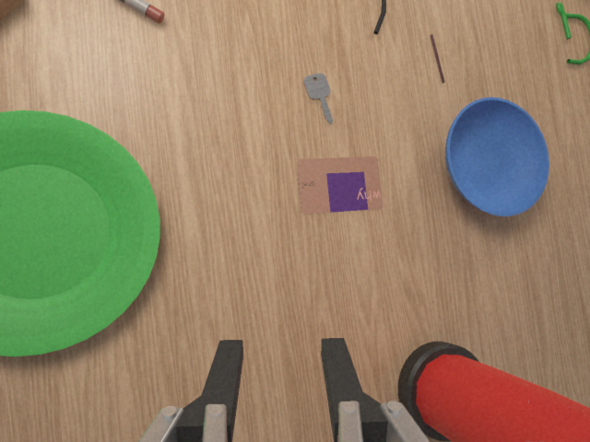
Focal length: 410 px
Question: Which is closest to the camera between the plate at <68, 231> and the card at <339, 184>?
(A) the plate (B) the card
Answer: A

Question: Depth of pixel <558, 198> from the viewer?
(A) 47.4 cm (B) 428.7 cm (C) 205.8 cm (D) 98.8 cm
Answer: A

Question: Identify the one closer to the camera: pixel <64, 136> or the key at <319, 92>.
(A) pixel <64, 136> (B) the key at <319, 92>
Answer: A

Question: Estimate the distance that separates the bowl at <497, 157> and the card at <339, 184>.
(A) 18.9 cm (B) 10.7 cm
Answer: A

Question: Say the depth of the bowl at <497, 157>.
(A) 97.0 cm (B) 45.3 cm (C) 21.1 cm (D) 9.9 cm
Answer: B

Question: What's the camera's distance to pixel <350, 261>?
(A) 59.2 cm (B) 18.3 cm (C) 40.0 cm (D) 27.0 cm
Answer: C

Question: Estimate the camera's range to pixel <157, 72>.
(A) 37.0 cm (B) 21.5 cm
Answer: A

